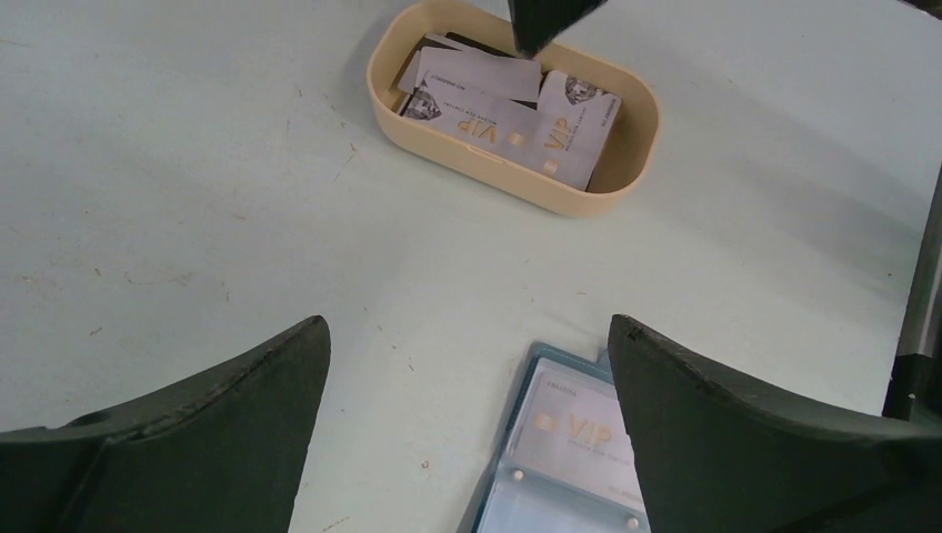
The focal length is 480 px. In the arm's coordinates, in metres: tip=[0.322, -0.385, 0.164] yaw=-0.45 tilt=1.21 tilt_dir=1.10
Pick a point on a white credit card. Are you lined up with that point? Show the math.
White credit card: at (570, 443)
Going straight down, the gripper lands at: (452, 376)
Gap right in the picture ≈ 0.068 m
Gap up in the picture ≈ -0.039 m
Picture right, in the arm's axes = (cos(yaw), sin(yaw)) = (cos(-0.45), sin(-0.45)) = (0.900, -0.435)
Picture up, in the arm's axes = (-sin(yaw), cos(yaw)) = (0.435, 0.900)
Move = gap right × picture right + gap up × picture up = 0.068 × (0.900, -0.435) + (-0.039) × (0.435, 0.900) = (0.044, -0.065) m
Target = tip + move = (0.322, -0.385) + (0.044, -0.065) = (0.366, -0.450) m
Distance to move = √(0.044² + (-0.065)²) = 0.078 m
Lined up (within 0.02 m)? 0.078 ≥ 0.02, so no
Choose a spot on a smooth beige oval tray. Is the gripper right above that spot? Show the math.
Smooth beige oval tray: at (622, 169)
Going straight down, the gripper lands at: (452, 376)
Gap right in the picture ≈ 0.115 m
Gap up in the picture ≈ 0.139 m
Picture right, in the arm's axes = (cos(yaw), sin(yaw)) = (cos(-0.45), sin(-0.45)) = (0.900, -0.435)
Picture up, in the arm's axes = (-sin(yaw), cos(yaw)) = (0.435, 0.900)
Move = gap right × picture right + gap up × picture up = 0.115 × (0.900, -0.435) + 0.139 × (0.435, 0.900) = (0.164, 0.075) m
Target = tip + move = (0.322, -0.385) + (0.164, 0.075) = (0.486, -0.310) m
Distance to move = √(0.164² + 0.075²) = 0.180 m
Lined up (within 0.02 m)? 0.180 ≥ 0.02, so no
